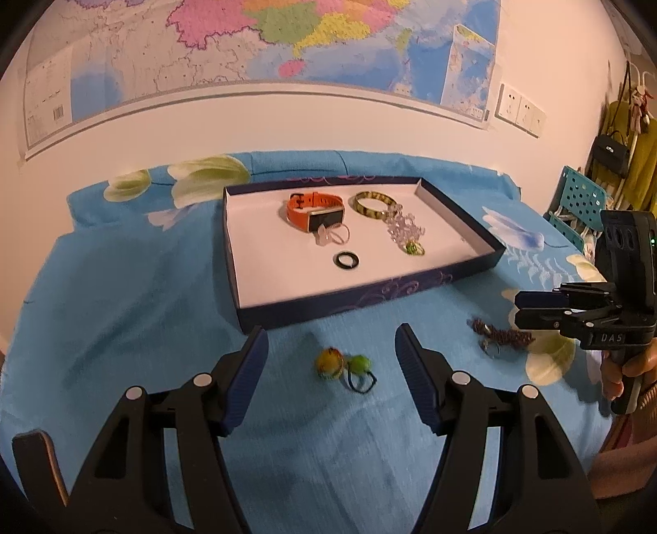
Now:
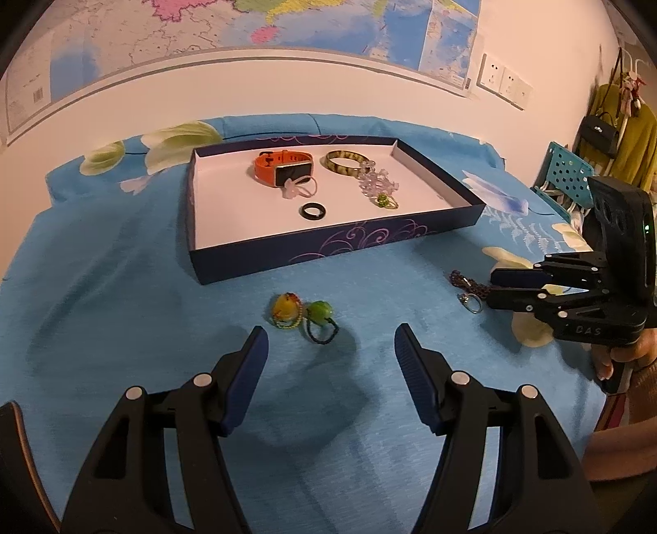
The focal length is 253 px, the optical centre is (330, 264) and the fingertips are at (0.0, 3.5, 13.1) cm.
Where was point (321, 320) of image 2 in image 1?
[360, 372]
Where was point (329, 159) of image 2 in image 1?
[358, 201]
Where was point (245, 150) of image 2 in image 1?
[275, 189]
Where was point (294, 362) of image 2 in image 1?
[337, 409]
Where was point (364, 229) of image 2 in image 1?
[397, 284]
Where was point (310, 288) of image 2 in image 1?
[348, 341]
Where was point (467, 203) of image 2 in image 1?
[489, 248]
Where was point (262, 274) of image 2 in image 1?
[302, 326]
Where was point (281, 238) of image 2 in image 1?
[323, 297]
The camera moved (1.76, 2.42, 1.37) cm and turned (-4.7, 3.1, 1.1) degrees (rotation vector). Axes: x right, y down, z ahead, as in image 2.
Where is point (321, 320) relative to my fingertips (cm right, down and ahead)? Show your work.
Same point in image 1: (360, 372)
Lens distortion: too large to triangulate
Depth ≈ 14.6 cm
Right of the camera = (x − centre x) × depth / focal length = (321 − 330) × 14.6 / 253 = -0.5 cm
Down from the camera = (y − centre y) × depth / focal length = (320 − 264) × 14.6 / 253 = 3.2 cm
Offset = (right, down, depth) − fingertips = (-0.5, 3.2, 14.6) − (0.0, 3.5, 13.1) = (-0.5, -0.3, 1.5) cm
Is that point where the fingertips would close? no
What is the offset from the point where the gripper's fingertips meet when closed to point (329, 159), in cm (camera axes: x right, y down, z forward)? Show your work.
Same point in image 1: (358, 201)
Lens distortion: too large to triangulate
Depth ≈ 29.0 cm
Right of the camera ≈ -0.1 cm
Down from the camera ≈ -12.8 cm
Offset = (right, down, depth) − fingertips = (-0.1, -12.8, 29.0) − (0.0, 3.5, 13.1) = (-0.1, -16.3, 15.9) cm
Is that point where the fingertips would close? no
